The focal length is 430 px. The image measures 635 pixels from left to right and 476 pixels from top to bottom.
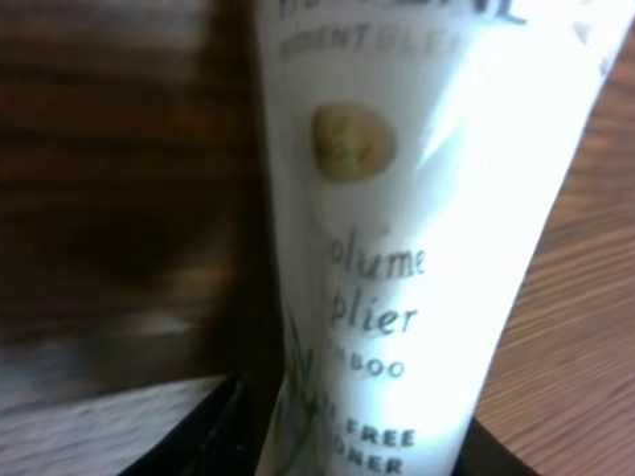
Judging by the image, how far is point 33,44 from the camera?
0.069m

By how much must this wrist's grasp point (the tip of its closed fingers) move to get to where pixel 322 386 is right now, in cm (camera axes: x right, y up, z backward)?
(-0.2, 1.2, 3.1)

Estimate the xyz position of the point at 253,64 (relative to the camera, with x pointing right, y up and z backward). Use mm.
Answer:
(-13, 34, -84)

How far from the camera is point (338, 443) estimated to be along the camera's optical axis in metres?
0.063

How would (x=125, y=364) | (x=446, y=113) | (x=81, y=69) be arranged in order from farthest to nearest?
(x=125, y=364) > (x=81, y=69) > (x=446, y=113)

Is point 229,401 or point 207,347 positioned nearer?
point 229,401

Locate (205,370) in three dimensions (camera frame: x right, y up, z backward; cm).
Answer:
(-2.6, -3.2, -10.3)

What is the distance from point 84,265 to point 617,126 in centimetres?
16.5

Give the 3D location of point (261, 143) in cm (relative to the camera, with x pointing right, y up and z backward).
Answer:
(-1.2, 2.0, -9.0)

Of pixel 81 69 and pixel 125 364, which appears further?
pixel 125 364

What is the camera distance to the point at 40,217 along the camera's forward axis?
77 millimetres

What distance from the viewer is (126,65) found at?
75 millimetres

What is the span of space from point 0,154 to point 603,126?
0.541 ft

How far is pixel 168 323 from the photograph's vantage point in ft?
0.311

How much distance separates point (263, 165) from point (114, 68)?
0.107 ft

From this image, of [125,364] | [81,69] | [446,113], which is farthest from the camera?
[125,364]

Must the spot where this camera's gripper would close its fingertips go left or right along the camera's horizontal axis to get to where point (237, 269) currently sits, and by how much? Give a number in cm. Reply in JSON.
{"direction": "left", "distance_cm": 2.0}

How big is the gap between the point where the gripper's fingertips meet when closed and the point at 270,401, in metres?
0.025

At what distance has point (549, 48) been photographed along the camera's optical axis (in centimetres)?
5.2

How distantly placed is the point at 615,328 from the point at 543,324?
0.186ft

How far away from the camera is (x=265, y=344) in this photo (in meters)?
0.107

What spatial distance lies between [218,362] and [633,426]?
0.846 ft

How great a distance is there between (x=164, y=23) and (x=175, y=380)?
7.5cm

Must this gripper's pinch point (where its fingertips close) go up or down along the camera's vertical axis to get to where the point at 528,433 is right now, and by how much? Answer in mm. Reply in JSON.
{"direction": "down", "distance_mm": 52}

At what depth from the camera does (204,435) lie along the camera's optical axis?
2.59 inches

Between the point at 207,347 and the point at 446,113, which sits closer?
the point at 446,113

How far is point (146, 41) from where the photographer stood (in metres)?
0.076
